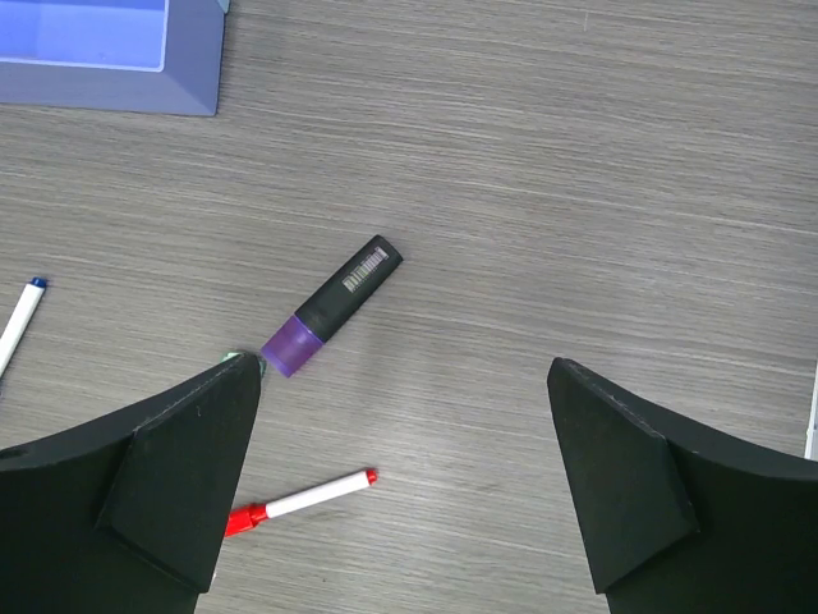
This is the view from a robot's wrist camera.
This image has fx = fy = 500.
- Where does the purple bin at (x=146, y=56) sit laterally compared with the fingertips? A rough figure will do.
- 179 mm to the left.
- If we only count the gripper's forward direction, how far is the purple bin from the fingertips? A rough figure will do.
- 265 mm.
